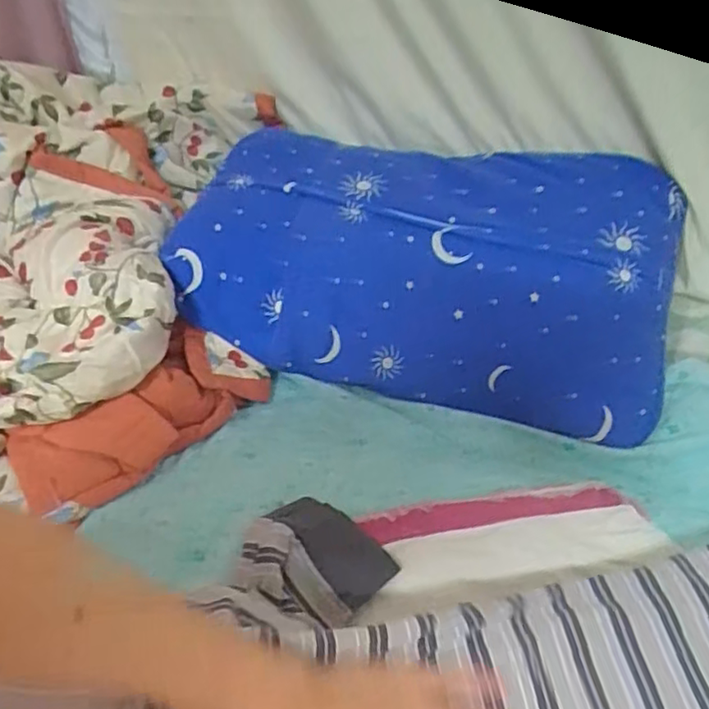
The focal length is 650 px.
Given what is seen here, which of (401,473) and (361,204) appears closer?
(401,473)

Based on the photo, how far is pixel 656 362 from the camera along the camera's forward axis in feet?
2.231

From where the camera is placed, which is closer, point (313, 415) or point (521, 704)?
point (521, 704)

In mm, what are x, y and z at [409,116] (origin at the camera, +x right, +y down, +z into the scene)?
(99, -432, 1175)

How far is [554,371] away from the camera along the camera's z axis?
67.4cm

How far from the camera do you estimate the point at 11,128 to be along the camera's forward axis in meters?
0.853

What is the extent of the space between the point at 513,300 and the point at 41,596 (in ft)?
1.741

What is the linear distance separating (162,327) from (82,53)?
2.351 ft

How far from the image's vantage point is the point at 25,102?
2.815 feet

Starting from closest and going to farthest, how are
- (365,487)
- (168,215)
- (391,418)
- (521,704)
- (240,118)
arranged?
(521,704), (365,487), (391,418), (168,215), (240,118)

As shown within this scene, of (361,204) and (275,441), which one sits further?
(361,204)

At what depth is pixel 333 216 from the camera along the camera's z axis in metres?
0.751

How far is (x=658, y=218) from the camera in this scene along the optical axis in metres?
0.731

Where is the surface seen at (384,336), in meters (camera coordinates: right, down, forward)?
(0.033, -0.020, 0.711)

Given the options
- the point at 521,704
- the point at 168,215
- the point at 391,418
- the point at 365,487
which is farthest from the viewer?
the point at 168,215

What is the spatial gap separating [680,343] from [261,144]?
594mm

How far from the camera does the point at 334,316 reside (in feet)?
2.369

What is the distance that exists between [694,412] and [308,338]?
430mm

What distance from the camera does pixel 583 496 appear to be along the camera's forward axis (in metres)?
0.603

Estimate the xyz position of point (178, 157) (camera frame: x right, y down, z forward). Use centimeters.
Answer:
(-25.9, -29.0, 95.0)

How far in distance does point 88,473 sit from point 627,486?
0.535 metres

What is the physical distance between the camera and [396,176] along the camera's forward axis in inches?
31.32

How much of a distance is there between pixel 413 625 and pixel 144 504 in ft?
0.970
